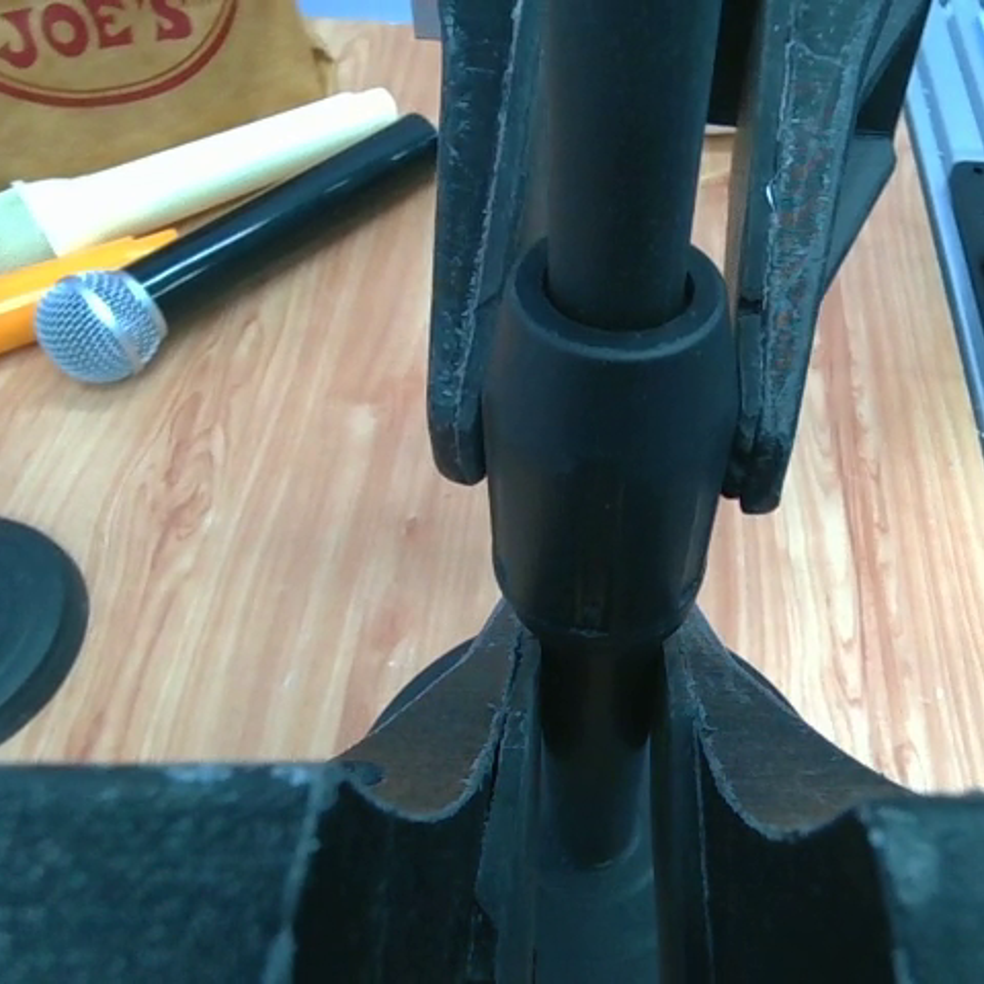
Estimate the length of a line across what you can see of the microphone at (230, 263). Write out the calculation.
Physical span ~ 18.4 cm
Edges: (45, 352), (378, 193)
Span in the image = sqrt((378 - 45)**2 + (352 - 193)**2) = 369 px
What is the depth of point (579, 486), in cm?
8.5
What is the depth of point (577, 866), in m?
0.139
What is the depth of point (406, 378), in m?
0.434
